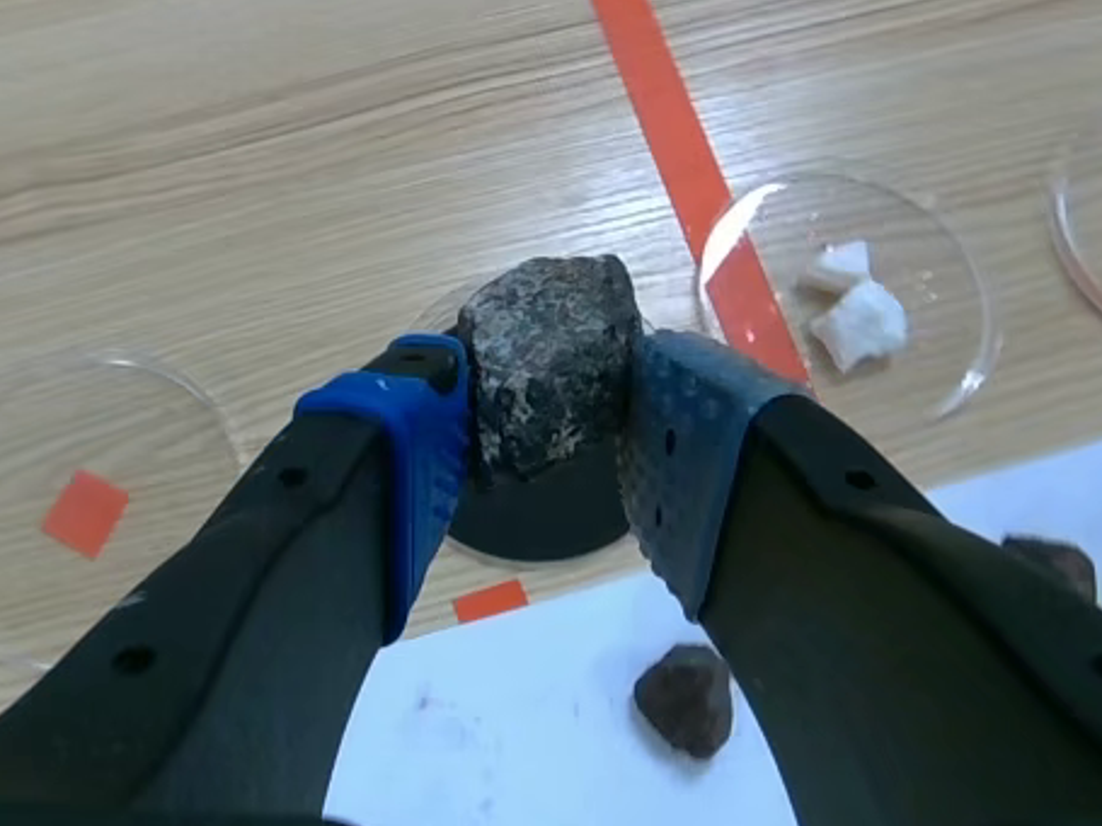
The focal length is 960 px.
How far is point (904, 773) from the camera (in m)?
0.087
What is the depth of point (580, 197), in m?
0.300
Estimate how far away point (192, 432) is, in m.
0.270
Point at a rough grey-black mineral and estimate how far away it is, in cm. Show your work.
Location: (686, 689)
Opposite edges: (659, 665), (729, 735)
Span in pixels = √((729 - 659)² + (735 - 665)²) = 99 px
Real span ≈ 2.3 cm
Depth = focal length × real span / span in pixels = 960 × 2.3 / 99 = 22.3 cm
